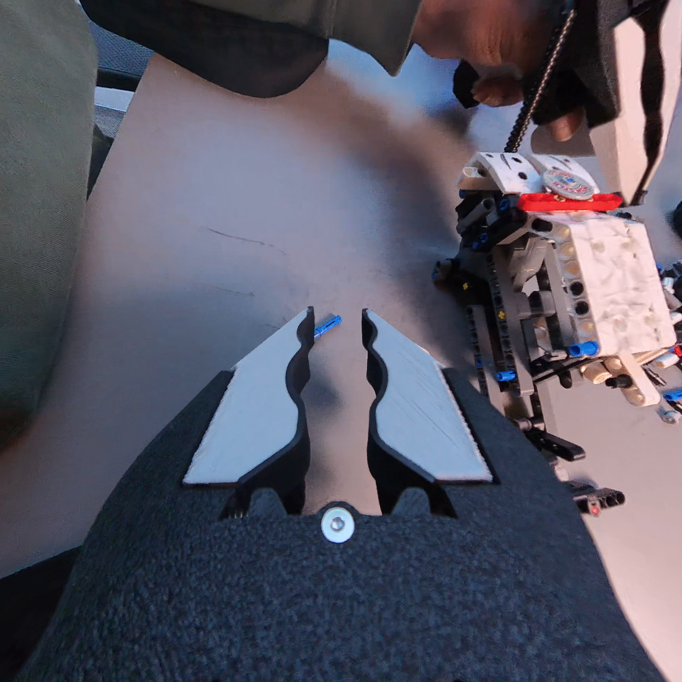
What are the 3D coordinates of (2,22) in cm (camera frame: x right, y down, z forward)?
(-15.8, -14.9, 13.4)

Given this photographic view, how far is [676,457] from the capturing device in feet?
0.640

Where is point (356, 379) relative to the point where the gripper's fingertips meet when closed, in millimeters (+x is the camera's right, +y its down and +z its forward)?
(9, 38, 19)

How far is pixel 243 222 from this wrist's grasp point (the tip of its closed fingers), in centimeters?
9.7

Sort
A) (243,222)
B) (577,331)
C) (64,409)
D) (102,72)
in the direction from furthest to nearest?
(102,72)
(243,222)
(64,409)
(577,331)

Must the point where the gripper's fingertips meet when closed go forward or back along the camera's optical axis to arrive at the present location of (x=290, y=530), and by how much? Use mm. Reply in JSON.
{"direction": "back", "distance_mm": 102}

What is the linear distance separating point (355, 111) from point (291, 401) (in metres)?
0.258

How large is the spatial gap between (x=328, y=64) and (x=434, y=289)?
0.219m

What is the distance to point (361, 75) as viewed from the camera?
0.813 ft

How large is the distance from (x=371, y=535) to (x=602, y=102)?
0.242 m

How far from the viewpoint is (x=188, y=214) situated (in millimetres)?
182

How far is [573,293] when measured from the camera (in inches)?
4.61

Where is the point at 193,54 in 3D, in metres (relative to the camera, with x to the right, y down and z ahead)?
(-0.106, -0.206, 0.206)

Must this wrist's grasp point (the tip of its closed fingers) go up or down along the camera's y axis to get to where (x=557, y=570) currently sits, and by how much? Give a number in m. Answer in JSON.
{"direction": "down", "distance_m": 0.054}

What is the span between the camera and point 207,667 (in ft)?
0.123

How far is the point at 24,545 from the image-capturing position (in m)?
0.124

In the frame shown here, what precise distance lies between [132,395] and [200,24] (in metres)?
0.259

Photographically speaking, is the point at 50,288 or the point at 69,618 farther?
the point at 50,288

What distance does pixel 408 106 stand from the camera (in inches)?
9.76

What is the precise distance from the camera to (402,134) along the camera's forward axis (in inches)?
9.33

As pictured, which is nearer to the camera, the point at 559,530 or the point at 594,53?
the point at 559,530

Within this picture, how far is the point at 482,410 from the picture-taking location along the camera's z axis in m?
0.080

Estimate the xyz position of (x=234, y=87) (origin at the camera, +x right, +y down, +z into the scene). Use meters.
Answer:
(-0.080, -0.190, 0.214)

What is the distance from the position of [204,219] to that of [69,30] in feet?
0.413

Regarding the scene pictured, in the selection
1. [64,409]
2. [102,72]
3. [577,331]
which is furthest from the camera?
[102,72]

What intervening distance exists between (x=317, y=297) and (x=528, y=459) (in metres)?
0.141

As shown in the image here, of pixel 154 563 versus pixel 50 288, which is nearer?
pixel 154 563
